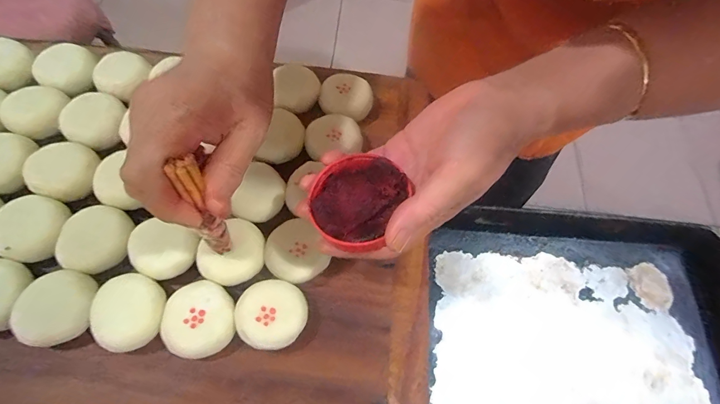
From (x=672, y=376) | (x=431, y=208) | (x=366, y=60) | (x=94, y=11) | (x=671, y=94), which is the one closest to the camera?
(x=431, y=208)

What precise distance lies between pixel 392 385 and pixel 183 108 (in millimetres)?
227

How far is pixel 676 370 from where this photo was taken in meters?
0.448

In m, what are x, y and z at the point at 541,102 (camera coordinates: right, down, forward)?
(0.107, -0.059, 0.221)

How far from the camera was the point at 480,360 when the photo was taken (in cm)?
44.0

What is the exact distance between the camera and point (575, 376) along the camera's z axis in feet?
1.447

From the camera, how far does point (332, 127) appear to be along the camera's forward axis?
332mm

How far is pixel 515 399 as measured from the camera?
42.5cm

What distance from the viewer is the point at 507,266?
0.480m

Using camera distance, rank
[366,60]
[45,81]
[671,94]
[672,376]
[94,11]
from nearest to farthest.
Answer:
[671,94] → [45,81] → [672,376] → [94,11] → [366,60]

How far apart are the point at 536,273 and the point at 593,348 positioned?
105mm

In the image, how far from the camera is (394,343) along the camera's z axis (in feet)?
0.937

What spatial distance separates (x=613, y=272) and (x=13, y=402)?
0.608 m

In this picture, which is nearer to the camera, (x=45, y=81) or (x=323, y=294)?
(x=323, y=294)

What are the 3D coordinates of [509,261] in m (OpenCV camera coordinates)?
(0.191, 0.077, 0.484)

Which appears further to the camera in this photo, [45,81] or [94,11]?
[94,11]

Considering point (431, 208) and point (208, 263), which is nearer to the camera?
point (431, 208)

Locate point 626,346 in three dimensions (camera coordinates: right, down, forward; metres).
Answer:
(0.322, 0.175, 0.456)

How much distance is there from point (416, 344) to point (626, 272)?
0.371 m

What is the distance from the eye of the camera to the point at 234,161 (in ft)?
0.729

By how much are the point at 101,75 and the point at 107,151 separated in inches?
2.97

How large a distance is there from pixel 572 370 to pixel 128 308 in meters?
0.467

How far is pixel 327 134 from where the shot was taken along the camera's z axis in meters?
0.328
